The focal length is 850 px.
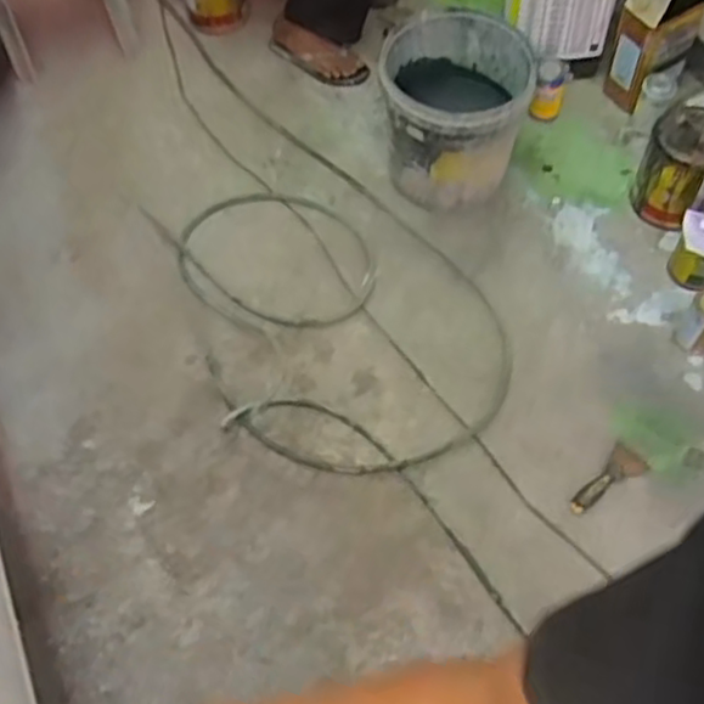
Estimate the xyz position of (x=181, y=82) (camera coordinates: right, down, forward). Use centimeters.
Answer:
(-43.0, -68.1, 212.0)

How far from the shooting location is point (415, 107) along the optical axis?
5.487 feet

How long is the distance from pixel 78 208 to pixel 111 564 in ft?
2.491

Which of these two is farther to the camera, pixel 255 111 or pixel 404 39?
pixel 255 111

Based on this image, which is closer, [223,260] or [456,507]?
[456,507]

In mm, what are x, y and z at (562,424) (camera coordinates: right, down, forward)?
(413, 143, 1669)

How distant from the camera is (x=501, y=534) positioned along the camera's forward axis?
5.172 ft

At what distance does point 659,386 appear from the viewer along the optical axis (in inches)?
67.40

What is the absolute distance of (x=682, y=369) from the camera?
1725mm

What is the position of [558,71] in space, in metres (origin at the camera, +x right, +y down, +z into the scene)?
(0.501, -0.680, 2.034)

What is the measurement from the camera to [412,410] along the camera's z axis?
168.8 centimetres

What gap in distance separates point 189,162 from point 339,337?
0.584 m

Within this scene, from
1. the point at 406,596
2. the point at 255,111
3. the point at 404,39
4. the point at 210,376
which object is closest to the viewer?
the point at 406,596

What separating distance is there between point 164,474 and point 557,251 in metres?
0.975

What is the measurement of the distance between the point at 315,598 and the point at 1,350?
812 mm

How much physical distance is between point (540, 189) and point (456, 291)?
442 millimetres

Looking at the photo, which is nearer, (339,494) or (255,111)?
(339,494)

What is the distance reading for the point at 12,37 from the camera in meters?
2.033

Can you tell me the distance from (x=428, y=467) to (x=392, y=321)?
0.354 meters

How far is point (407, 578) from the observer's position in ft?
5.030

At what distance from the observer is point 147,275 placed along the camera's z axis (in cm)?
182.6

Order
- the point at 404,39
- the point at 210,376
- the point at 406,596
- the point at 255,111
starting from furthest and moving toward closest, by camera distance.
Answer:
the point at 255,111 → the point at 404,39 → the point at 210,376 → the point at 406,596

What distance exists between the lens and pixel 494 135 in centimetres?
163.1
